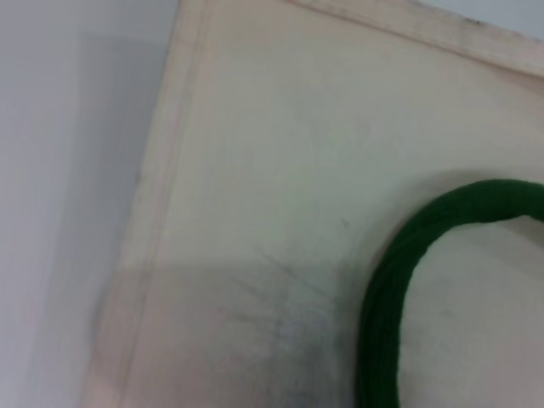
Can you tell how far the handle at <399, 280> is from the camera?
21.3 centimeters
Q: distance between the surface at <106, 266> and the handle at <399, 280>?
11.7 centimeters
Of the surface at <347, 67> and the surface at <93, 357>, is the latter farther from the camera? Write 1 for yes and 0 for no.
0
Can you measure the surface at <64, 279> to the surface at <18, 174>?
4.4 centimeters
